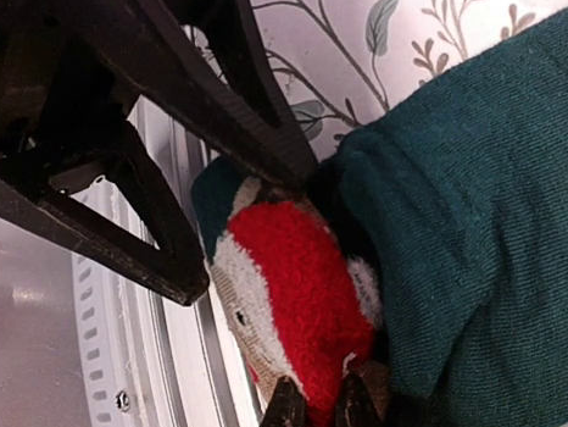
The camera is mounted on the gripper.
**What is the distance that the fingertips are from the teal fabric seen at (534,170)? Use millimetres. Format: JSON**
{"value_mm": 72}

